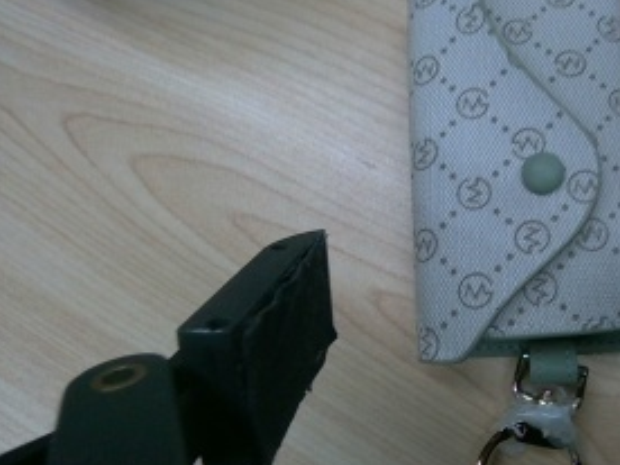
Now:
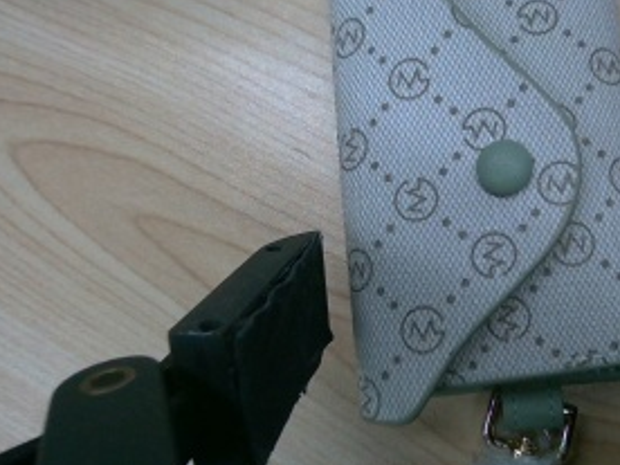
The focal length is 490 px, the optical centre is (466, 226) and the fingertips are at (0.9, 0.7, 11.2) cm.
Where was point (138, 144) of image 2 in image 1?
[235, 158]
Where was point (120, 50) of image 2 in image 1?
[221, 83]
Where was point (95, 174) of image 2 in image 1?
[200, 181]
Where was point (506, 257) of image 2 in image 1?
[542, 239]
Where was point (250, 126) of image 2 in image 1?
[327, 144]
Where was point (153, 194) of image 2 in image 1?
[247, 197]
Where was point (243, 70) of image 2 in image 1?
[322, 100]
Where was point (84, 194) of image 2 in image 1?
[190, 197]
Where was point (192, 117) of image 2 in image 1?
[280, 136]
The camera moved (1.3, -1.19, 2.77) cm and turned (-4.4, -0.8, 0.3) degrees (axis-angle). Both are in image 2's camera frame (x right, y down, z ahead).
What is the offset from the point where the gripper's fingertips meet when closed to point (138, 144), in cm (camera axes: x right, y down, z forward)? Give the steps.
In image 1: (235, 158)
Lens distortion: small
Without the rotation = (235, 158) rotated by (4.4, 0.8, -0.3) degrees = (240, 121)
Shift in x = 240 - 138 = 102 px
Pixels from centre = 240 - 466 = -226 px
Depth = (focal length * move right - pixels from centre * move ahead) / shift = (490 * 1.3 - (-226) * 2.77) / 102 = (637 - (-626.02)) / 102 = 1263.02 / 102 = 12.4 cm
Right of the camera = (x - centre x) * depth / focal length = (138 - 466) * 12.4 / 490 = -8.3 cm
Down from the camera = (y - centre y) * depth / focal length = (144 - 226) * 12.4 / 490 = -2.1 cm
Offset = (right, down, depth) - fingertips = (-8.3, -2.1, 12.4) - (0.9, 0.7, 11.2) = (-9.2, -2.8, 1.2) cm
If I closed now, would that point be between the fingertips? no
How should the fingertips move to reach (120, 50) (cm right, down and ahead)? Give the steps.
In image 1: (221, 83)
Lens distortion: small
Without the rotation = (221, 83) rotated by (4.4, 0.8, -0.3) degrees = (222, 44)
Shift in x = 222 - 120 = 102 px
Pixels from centre = 222 - 466 = -244 px
Depth = (focal length * move right - pixels from centre * move ahead) / shift = (490 * 1.3 - (-244) * 2.77) / 102 = (637 - (-675.88)) / 102 = 1312.88 / 102 = 12.9 cm
Right of the camera = (x - centre x) * depth / focal length = (120 - 466) * 12.9 / 490 = -9.1 cm
Down from the camera = (y - centre y) * depth / focal length = (50 - 226) * 12.9 / 490 = -4.6 cm
Offset = (right, down, depth) - fingertips = (-9.1, -4.6, 12.9) - (0.9, 0.7, 11.2) = (-10.0, -5.3, 1.7) cm
If I closed now, would that point be between the fingertips? no
